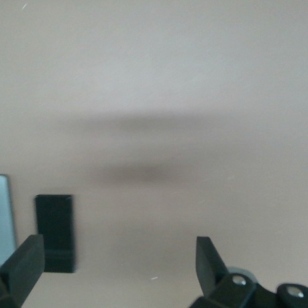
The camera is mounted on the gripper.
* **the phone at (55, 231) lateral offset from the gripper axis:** left 15.0 cm
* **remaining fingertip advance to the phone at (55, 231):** 32.4 cm
